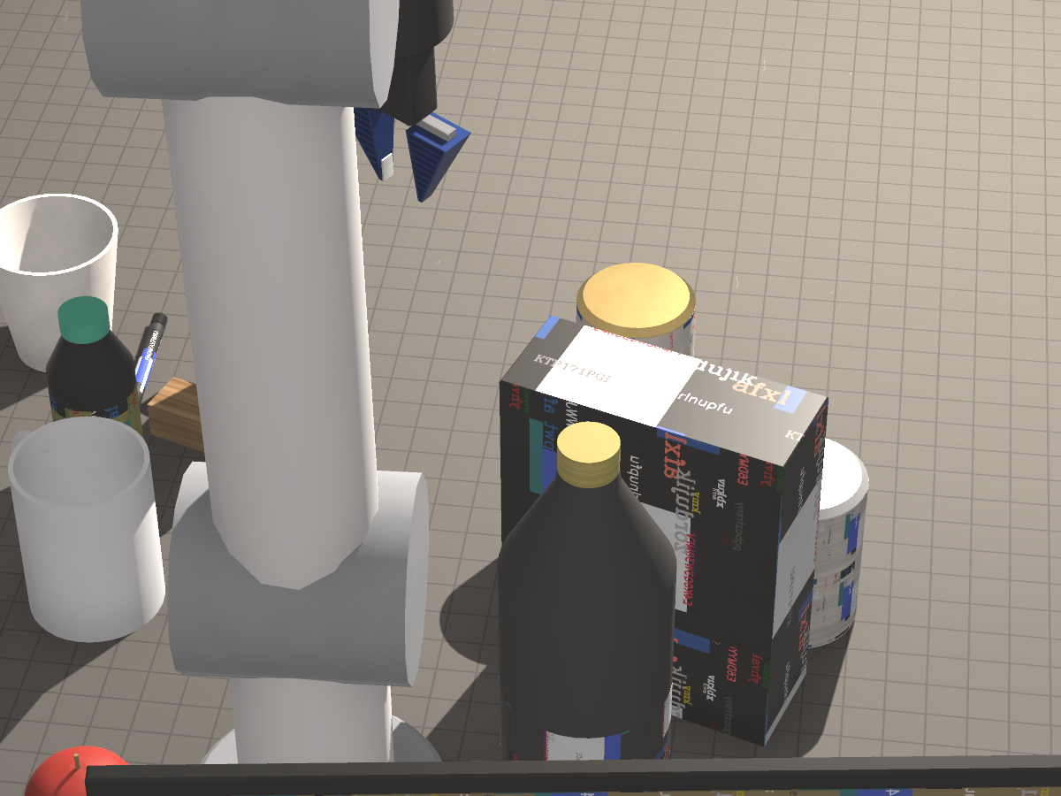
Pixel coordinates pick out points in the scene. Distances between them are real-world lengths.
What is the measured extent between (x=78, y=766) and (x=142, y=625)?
0.597ft

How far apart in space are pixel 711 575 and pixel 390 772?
0.562 m

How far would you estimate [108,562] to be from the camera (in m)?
1.653

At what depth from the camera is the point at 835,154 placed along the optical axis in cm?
207.2

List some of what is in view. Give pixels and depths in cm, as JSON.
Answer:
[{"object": "cup", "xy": [49, 248], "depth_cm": 189.9}, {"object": "box", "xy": [704, 493], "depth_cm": 152.3}]

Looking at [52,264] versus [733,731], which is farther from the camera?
[52,264]

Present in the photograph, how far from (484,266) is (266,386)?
0.679 m

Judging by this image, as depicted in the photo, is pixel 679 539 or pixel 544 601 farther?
pixel 679 539

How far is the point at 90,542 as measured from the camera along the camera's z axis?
64.54 inches

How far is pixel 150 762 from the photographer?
1615 mm

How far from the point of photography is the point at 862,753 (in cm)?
161.8

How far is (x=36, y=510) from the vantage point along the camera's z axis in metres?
1.630

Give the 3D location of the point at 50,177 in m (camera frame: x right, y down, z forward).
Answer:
(-0.345, -0.159, 2.054)

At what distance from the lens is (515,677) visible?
1.415 metres

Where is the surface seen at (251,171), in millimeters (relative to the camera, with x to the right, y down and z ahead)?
(-119, -97, 1216)

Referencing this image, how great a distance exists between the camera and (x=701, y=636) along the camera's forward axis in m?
1.591

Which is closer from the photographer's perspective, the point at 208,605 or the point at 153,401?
the point at 208,605

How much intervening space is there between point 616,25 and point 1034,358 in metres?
0.489
